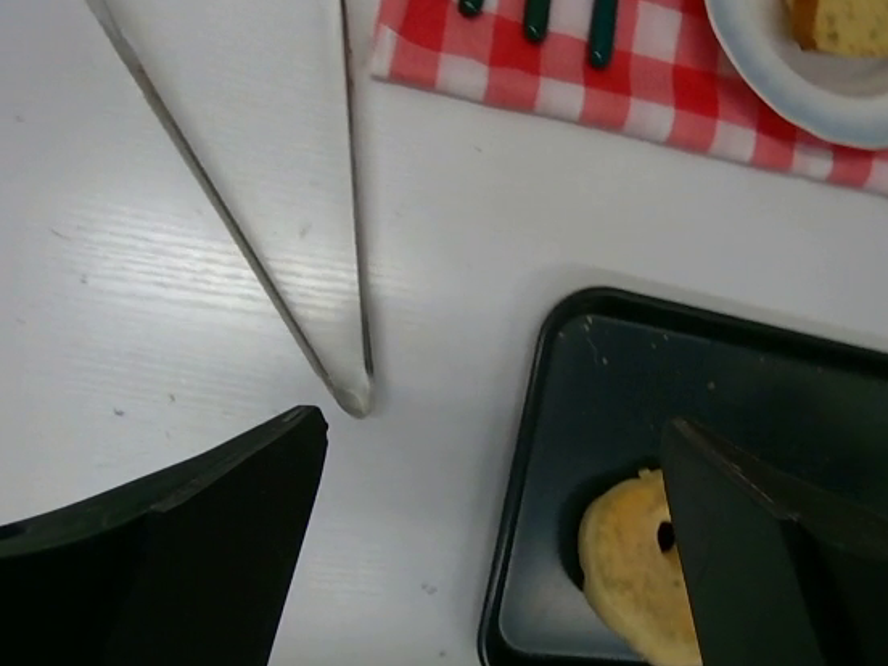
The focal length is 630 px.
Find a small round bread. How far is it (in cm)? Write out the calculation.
Pixel: (634, 587)
Opposite edges: (613, 488), (650, 663)
Size in the image = sqrt((650 - 613)^2 + (663 - 488)^2) = 179 px
Actual size ≈ 9.6 cm
Depth = focal length * actual size / size in the image = 630 * 9.6 / 179 = 33.8 cm
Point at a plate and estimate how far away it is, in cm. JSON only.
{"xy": [856, 102], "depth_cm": 36.8}
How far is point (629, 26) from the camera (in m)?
0.366
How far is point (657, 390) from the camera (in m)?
0.388
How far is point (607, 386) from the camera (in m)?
0.380
